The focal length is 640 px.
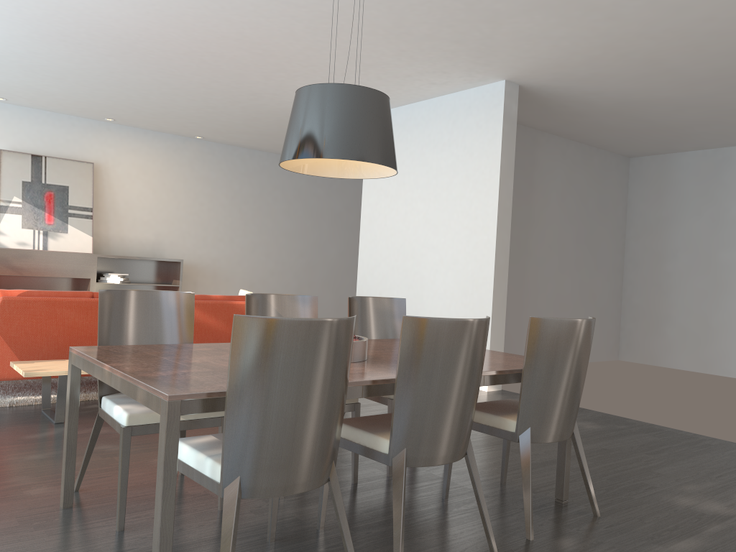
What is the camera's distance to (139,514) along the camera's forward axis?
9.19 ft

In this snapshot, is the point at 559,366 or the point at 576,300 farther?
the point at 576,300

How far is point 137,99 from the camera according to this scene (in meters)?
8.08

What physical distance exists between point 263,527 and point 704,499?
7.80ft

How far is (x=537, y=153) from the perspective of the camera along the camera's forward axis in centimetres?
847

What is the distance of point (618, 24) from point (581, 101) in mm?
2168

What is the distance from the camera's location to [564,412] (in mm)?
2950

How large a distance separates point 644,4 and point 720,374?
604 centimetres

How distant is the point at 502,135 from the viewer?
6423mm

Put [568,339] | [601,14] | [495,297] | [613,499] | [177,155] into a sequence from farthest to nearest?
1. [177,155]
2. [495,297]
3. [601,14]
4. [613,499]
5. [568,339]

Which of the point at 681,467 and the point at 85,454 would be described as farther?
the point at 681,467

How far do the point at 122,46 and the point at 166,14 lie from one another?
1103 mm

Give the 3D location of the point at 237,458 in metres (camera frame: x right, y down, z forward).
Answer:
(-0.41, 0.59, 1.99)

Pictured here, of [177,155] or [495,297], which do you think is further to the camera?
[177,155]

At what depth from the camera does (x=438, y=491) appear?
131 inches

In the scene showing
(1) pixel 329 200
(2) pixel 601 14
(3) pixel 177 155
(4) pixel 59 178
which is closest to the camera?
(2) pixel 601 14

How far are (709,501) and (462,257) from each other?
3706 millimetres

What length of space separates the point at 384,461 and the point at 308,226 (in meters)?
9.56

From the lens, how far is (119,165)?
9.67 metres

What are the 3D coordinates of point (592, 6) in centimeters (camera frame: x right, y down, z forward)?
(163, -192, 463)

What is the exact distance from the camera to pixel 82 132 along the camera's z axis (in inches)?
367

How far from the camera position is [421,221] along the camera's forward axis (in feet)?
23.9

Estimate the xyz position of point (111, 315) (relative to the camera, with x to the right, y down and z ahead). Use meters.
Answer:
(-1.24, 0.22, 3.09)
